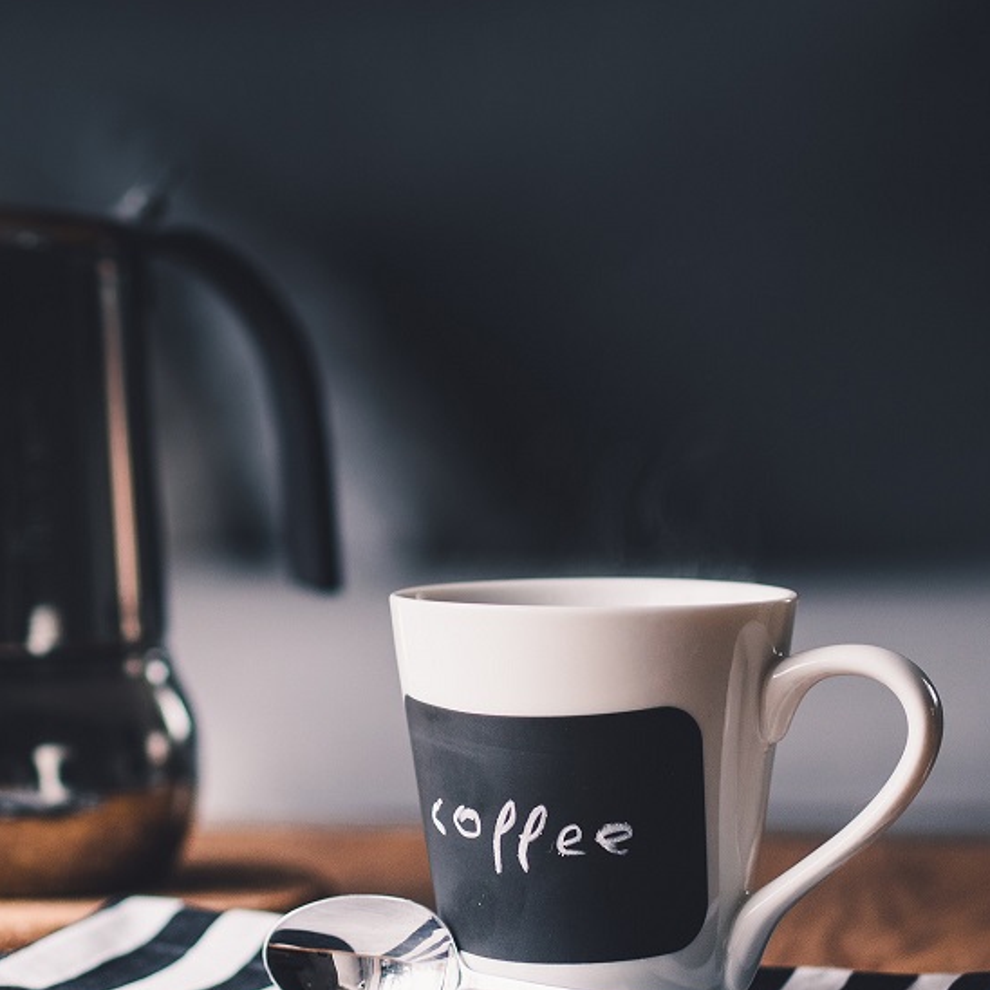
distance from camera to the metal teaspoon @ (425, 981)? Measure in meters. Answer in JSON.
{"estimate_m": 0.495}
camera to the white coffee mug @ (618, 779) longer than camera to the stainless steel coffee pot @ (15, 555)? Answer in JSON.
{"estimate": false}
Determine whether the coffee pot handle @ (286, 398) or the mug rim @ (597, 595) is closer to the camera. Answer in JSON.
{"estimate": "mug rim"}
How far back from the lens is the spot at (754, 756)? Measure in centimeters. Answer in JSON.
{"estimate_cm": 49.5}
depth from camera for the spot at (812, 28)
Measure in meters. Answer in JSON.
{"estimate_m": 0.864}
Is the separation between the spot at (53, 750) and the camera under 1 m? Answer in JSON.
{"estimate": true}
